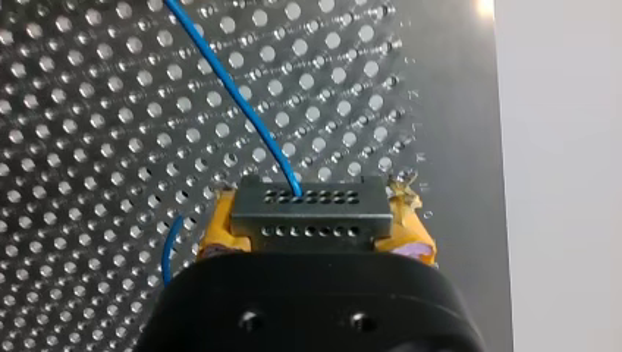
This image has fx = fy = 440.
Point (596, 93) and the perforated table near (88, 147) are 34 cm apart.
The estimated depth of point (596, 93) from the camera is 30 cm.
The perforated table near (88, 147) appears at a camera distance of 30 cm.
